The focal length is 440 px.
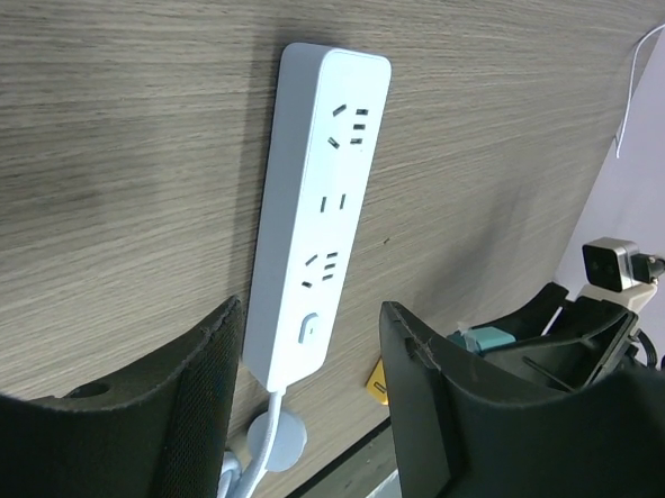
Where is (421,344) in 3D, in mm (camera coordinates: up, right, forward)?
(-22, 20, 101)

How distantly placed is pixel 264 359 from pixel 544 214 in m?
0.426

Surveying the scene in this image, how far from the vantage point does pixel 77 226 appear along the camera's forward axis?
0.505 ft

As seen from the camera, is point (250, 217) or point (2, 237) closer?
point (2, 237)

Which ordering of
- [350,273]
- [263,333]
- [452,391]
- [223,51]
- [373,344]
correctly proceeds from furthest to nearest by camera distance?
[373,344] → [350,273] → [263,333] → [223,51] → [452,391]

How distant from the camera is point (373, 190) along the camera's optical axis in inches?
10.56

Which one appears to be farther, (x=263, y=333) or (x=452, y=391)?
(x=263, y=333)

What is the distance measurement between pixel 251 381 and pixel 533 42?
315 mm

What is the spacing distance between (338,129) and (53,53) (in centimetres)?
10.3

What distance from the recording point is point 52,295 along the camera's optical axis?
158 millimetres

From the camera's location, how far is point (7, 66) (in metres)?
0.122

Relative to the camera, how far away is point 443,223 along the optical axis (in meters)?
0.355

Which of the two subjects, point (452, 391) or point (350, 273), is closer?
point (452, 391)

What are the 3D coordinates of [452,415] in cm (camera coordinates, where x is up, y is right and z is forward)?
(-2.7, 2.0, 7.2)

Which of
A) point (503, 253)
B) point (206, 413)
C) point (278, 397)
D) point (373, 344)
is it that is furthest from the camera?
point (503, 253)

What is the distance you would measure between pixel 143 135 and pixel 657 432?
0.163m

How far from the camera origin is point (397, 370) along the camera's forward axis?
11.6cm

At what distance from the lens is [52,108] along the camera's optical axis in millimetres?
133

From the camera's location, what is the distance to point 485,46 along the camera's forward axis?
0.288 meters

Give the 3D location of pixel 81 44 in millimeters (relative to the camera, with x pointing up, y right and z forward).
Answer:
(62, -76, 132)

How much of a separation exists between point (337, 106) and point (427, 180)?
0.477 ft

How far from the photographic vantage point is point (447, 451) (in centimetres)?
7.5

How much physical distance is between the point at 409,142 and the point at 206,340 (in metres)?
0.206
